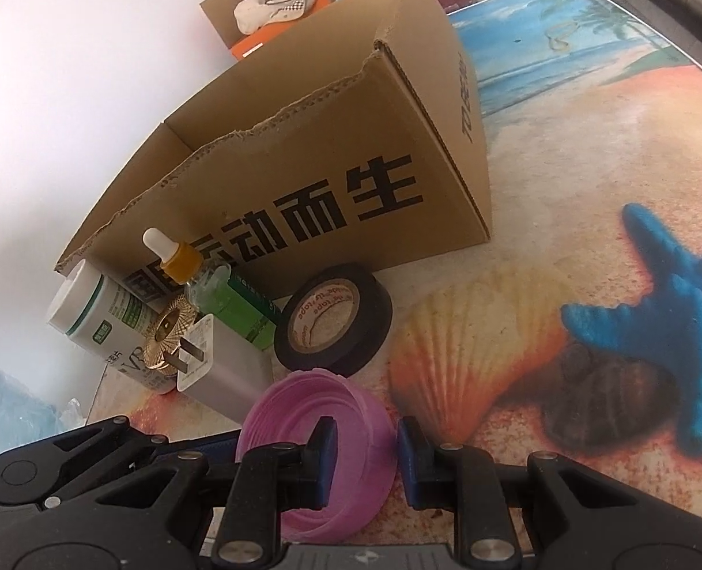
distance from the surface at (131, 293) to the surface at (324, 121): 19.3 centimetres
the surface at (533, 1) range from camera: 37.8 centimetres
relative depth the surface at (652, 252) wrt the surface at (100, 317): -9.3 centimetres
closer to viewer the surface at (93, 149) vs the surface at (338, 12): The surface at (338, 12)
